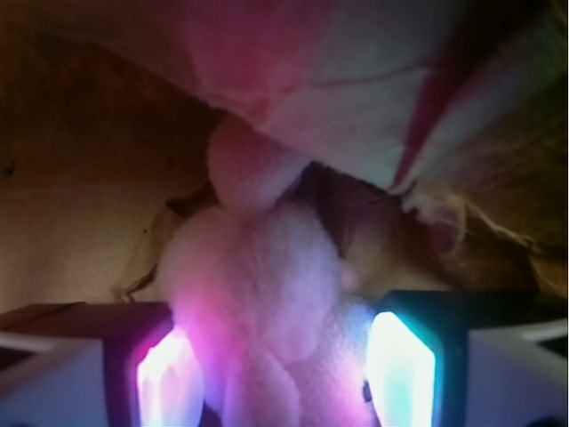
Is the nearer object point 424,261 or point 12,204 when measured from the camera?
point 12,204

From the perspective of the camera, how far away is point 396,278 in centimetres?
8.5

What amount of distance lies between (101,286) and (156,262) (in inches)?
0.53

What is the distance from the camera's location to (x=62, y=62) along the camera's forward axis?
0.207 feet

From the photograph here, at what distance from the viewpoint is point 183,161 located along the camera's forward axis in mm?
77

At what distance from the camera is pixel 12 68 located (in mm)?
61

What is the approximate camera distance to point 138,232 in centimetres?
7.2

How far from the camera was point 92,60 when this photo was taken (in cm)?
6.4

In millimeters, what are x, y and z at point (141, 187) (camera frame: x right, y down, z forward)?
(-33, -8, 74)

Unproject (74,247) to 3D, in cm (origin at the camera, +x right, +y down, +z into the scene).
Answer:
(-4.7, 0.7, 6.8)

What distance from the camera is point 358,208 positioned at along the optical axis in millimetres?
83

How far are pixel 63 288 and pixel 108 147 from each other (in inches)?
1.41

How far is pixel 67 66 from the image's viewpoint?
0.06 meters

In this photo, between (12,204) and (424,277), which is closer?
(12,204)

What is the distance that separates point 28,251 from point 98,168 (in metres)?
0.03

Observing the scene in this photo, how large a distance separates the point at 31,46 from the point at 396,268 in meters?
0.11

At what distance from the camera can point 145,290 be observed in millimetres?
70

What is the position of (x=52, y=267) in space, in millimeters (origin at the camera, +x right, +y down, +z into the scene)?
(-52, 12, 66)

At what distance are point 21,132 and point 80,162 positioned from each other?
0.053 feet
